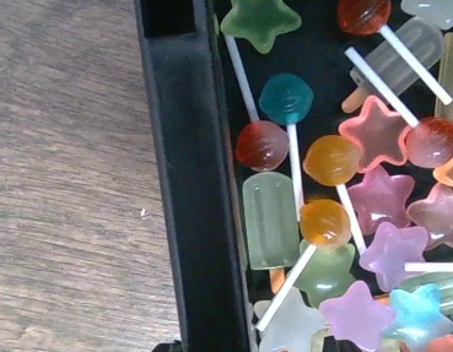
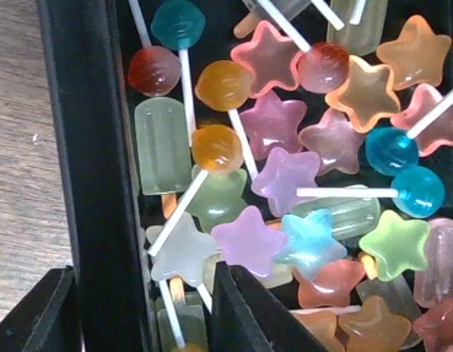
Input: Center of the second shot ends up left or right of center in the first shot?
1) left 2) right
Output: 2
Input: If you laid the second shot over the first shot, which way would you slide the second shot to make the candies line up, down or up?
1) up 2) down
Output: 2
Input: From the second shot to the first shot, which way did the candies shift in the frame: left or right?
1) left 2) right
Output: 2
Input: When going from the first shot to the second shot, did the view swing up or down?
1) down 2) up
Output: 1
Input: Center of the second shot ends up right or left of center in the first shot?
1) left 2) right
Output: 2
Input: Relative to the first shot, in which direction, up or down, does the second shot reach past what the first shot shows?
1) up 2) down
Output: 2
